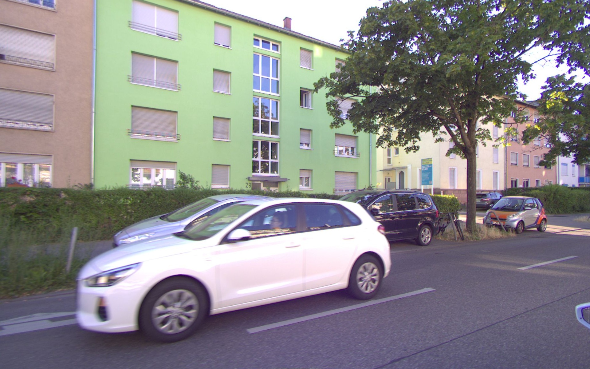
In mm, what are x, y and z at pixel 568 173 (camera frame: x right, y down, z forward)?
(40406, -1920, 45110)

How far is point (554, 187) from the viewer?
24.8 metres

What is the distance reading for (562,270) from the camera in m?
6.03

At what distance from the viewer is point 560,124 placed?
1933cm

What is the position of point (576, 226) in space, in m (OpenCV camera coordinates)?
(14.15, 1.94, 15.32)

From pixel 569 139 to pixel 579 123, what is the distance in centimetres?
103

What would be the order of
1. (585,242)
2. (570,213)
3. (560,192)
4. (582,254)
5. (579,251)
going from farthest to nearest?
(560,192), (570,213), (585,242), (579,251), (582,254)

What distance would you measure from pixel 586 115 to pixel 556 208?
369 inches

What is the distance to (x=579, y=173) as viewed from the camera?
4749 cm

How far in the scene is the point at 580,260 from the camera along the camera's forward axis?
699 cm

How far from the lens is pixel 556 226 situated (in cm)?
1493

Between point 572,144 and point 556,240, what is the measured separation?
14.1 m

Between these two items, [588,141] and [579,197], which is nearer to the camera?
[588,141]

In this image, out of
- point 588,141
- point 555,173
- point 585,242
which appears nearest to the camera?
point 585,242

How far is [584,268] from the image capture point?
613 centimetres

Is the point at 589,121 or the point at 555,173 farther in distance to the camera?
the point at 555,173

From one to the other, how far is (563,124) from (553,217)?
5.81 meters

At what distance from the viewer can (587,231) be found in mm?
13331

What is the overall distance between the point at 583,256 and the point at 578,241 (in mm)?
3285

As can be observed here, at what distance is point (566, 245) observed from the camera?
9.29 m

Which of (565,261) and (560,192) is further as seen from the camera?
(560,192)

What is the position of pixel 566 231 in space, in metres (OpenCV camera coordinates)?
(11.96, 1.91, 13.45)

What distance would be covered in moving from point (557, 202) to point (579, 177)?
29.3 meters
